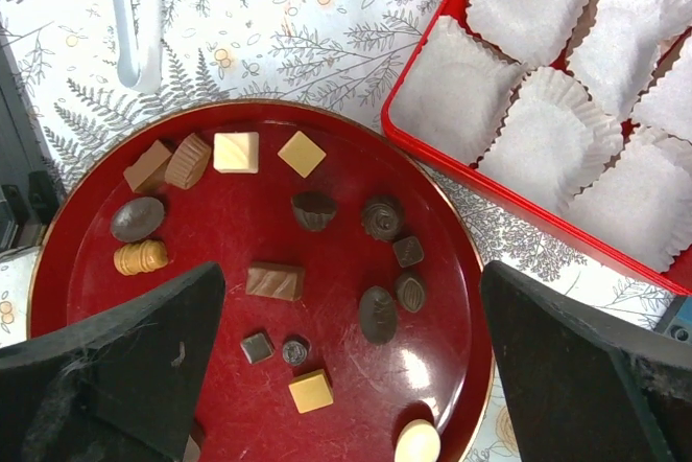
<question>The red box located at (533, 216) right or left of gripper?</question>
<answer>right</answer>
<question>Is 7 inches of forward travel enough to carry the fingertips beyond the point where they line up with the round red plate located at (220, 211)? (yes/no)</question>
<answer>yes</answer>
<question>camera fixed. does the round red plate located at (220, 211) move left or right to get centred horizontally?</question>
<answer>right</answer>
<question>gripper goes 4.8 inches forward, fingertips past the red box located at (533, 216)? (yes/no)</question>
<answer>yes</answer>
